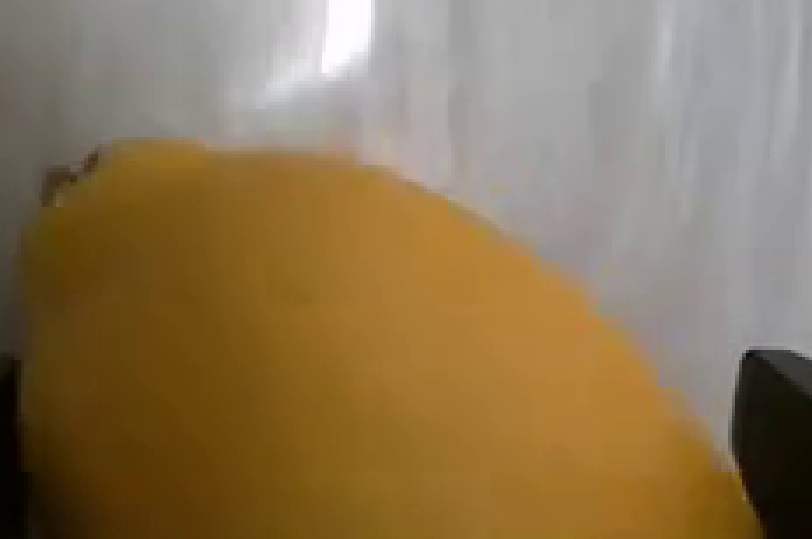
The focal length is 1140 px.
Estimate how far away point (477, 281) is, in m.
0.089
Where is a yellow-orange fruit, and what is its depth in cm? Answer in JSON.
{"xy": [376, 505], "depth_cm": 8.0}
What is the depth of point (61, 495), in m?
0.091
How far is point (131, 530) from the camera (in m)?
0.086
